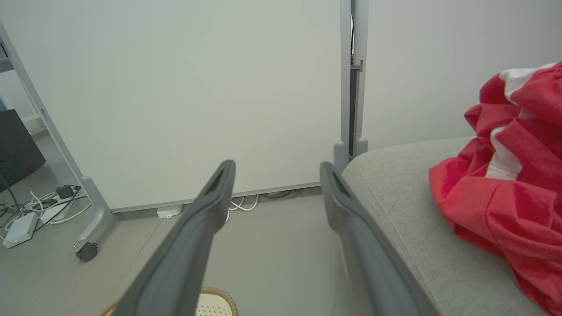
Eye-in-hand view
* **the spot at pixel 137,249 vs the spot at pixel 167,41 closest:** The spot at pixel 167,41
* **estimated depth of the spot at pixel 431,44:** 0.63 metres
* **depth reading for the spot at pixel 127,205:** 0.86 metres
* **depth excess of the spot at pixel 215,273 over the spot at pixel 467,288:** 0.45 metres
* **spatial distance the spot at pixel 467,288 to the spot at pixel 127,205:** 1.04 metres
